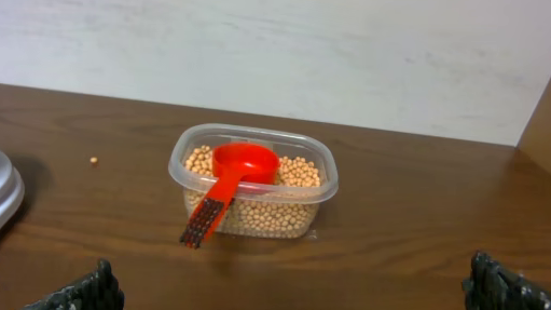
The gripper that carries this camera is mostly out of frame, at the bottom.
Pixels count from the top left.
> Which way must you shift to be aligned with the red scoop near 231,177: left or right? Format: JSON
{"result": "left"}
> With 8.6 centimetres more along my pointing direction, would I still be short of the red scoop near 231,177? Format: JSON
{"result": true}
